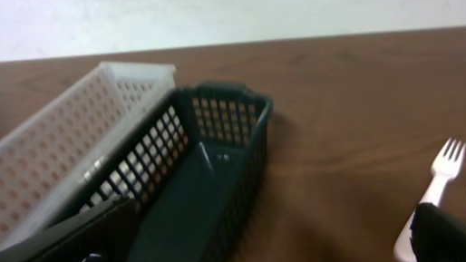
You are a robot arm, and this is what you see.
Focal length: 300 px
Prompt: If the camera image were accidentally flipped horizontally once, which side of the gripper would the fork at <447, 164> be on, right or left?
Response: left

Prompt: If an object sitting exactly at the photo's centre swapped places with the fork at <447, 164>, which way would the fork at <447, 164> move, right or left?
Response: left

